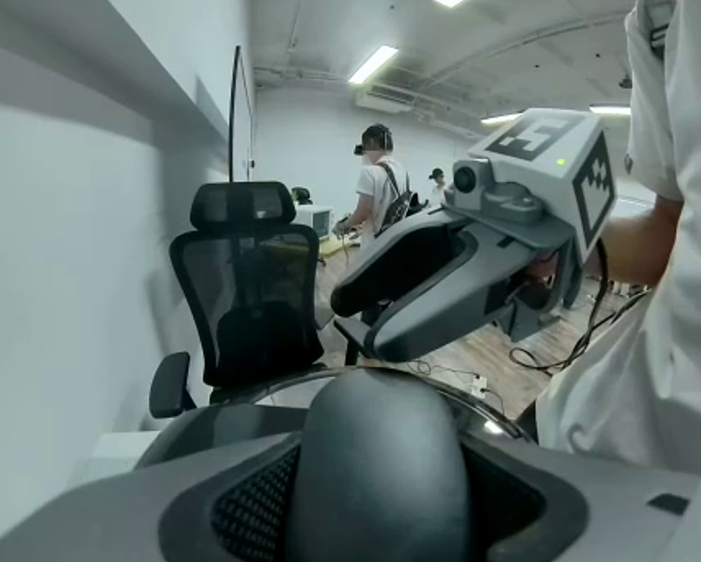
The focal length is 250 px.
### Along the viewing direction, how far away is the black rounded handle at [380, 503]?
55 mm

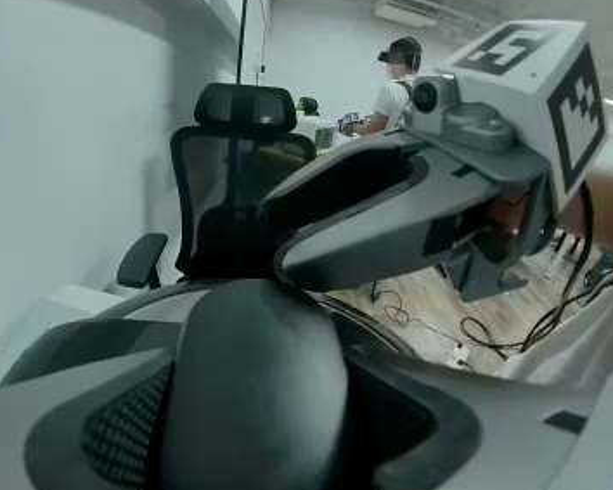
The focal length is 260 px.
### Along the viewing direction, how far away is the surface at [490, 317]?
1780 mm

